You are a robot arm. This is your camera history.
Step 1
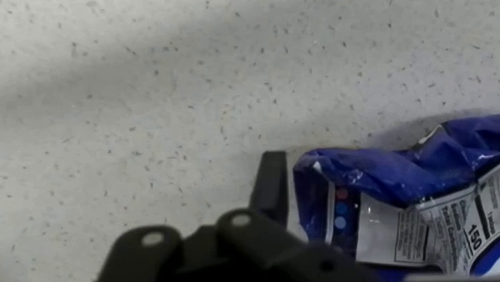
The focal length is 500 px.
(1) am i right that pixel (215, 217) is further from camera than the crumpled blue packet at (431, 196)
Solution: yes
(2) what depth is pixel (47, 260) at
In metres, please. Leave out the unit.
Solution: 0.29
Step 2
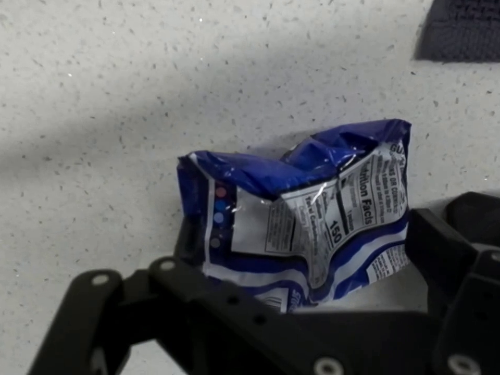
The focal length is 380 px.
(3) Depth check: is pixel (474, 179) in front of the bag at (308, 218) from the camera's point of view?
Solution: no
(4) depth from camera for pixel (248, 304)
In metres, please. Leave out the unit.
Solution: 0.09
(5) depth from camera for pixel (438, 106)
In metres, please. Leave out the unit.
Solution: 0.21
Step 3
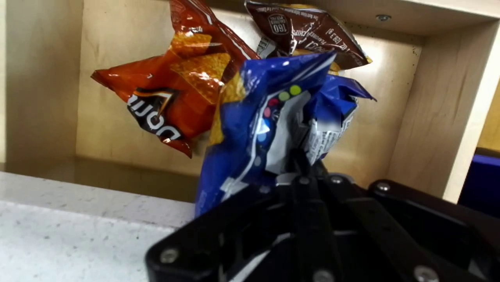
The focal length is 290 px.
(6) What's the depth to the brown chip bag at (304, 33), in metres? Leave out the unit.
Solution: 0.24
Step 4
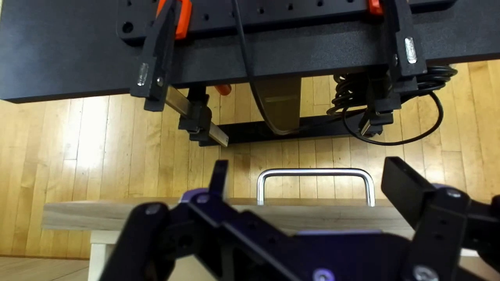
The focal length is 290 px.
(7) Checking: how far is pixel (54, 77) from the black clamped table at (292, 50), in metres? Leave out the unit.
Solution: 0.23
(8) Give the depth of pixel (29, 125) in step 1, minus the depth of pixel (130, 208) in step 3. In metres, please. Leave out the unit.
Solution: 0.08
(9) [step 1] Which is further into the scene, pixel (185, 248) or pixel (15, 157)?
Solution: pixel (15, 157)
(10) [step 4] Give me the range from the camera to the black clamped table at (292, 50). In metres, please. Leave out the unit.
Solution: 0.25
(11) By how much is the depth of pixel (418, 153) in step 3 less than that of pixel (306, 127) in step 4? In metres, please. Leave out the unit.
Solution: 0.61
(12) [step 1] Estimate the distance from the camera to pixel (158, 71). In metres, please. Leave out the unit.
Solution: 0.23
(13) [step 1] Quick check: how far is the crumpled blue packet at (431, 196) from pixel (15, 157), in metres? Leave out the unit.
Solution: 0.20
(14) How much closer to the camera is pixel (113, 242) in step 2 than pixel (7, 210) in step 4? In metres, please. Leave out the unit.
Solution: 0.84
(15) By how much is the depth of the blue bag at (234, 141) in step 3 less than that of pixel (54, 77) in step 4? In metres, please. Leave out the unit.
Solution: 0.12
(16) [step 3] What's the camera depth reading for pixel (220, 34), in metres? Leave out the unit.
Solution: 0.22
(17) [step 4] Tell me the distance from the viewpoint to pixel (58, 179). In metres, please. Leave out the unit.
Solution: 1.07
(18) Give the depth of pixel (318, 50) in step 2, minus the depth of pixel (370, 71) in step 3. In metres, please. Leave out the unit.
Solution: -0.10
